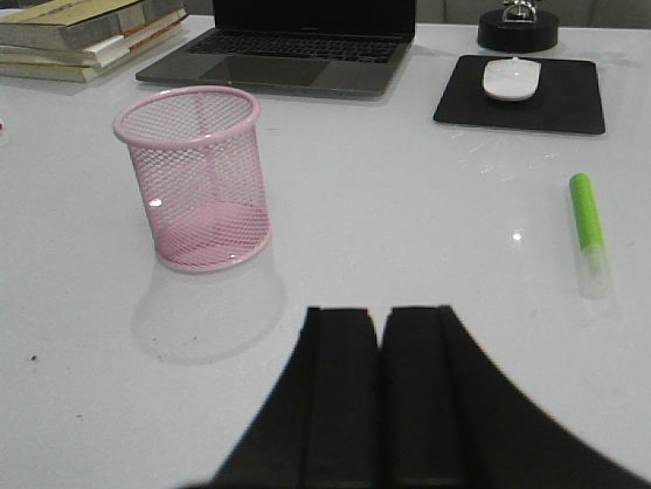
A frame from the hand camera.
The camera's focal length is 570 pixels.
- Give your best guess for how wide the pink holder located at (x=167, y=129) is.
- roughly 7.5 centimetres
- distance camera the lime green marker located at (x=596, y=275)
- roughly 37.0 centimetres
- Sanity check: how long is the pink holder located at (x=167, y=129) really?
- roughly 12.7 centimetres
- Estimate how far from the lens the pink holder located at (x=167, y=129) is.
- roughly 40.4 centimetres
